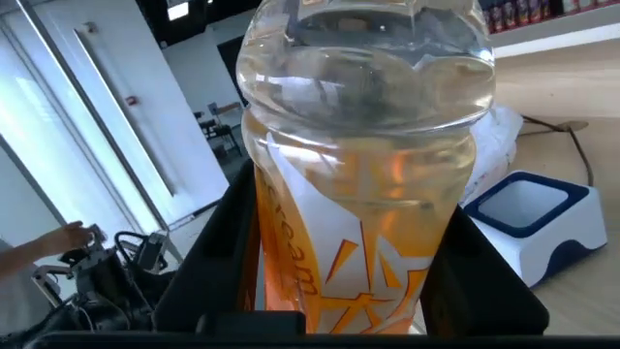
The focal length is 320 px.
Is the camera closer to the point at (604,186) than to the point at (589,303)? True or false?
false
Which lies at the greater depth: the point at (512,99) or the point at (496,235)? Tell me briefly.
The point at (512,99) is more distant.
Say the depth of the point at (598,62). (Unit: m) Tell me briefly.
I'd say 0.519 meters.
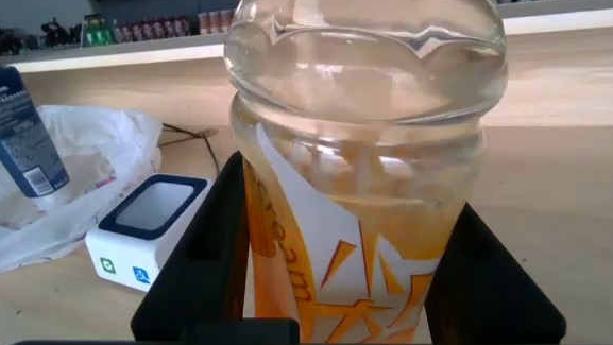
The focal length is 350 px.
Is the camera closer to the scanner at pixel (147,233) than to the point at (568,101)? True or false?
true
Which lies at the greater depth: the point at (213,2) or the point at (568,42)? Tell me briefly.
The point at (213,2) is more distant.
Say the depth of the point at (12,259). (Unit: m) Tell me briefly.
I'd say 0.373 meters.
